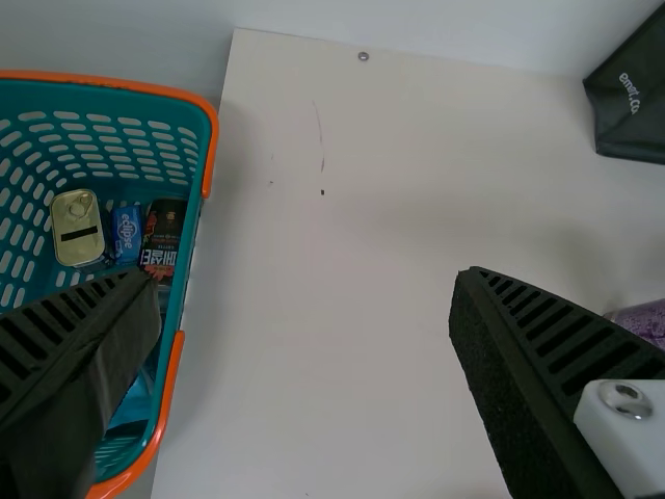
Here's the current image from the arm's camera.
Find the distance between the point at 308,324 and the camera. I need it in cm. 40.6 centimetres
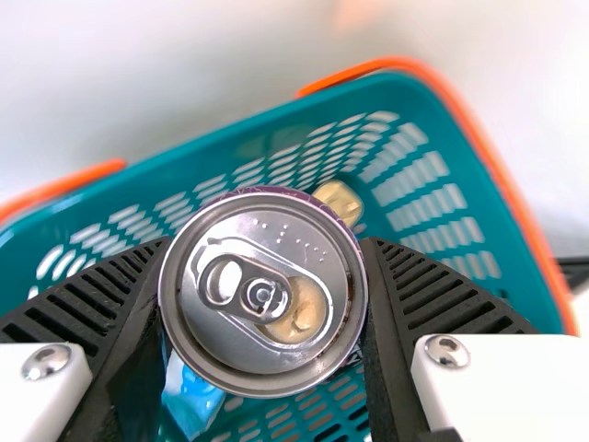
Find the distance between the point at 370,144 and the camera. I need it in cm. 36.1 centimetres
